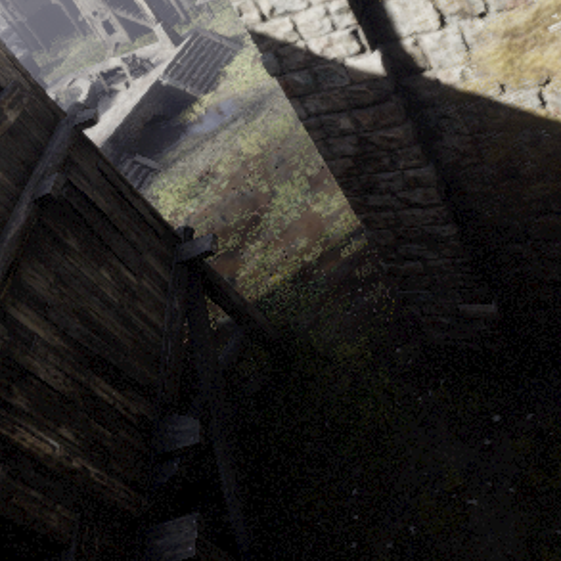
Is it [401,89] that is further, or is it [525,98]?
[401,89]

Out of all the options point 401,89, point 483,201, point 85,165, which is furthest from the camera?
point 85,165

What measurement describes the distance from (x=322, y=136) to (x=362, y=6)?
69.7 inches

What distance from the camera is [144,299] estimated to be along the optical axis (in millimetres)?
8792

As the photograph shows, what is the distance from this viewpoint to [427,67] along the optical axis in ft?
20.9

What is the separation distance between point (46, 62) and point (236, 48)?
23.4 m

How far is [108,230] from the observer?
860 cm

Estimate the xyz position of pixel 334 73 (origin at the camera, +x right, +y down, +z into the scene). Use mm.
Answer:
(603, -2326, 6545)

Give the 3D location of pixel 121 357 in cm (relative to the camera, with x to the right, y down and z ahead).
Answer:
(-189, 85, 761)

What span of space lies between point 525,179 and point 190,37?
22.3 m

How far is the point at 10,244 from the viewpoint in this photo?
260 inches

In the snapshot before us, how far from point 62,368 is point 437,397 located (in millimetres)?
6121

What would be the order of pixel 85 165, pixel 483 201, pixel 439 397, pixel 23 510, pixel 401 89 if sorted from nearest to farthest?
pixel 23 510, pixel 401 89, pixel 483 201, pixel 85 165, pixel 439 397

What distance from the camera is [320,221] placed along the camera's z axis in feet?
53.4

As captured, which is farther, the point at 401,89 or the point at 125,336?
the point at 125,336

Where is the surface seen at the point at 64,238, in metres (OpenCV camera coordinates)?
(-2.66, -0.57, 7.61)

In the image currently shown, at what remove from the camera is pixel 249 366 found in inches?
530

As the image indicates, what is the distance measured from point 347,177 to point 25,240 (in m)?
3.91

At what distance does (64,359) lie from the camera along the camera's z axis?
6803 mm

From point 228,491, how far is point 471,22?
6.91 m

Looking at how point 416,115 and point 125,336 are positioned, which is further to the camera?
point 125,336

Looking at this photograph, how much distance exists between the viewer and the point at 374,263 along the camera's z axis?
13796 mm

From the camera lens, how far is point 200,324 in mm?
10056
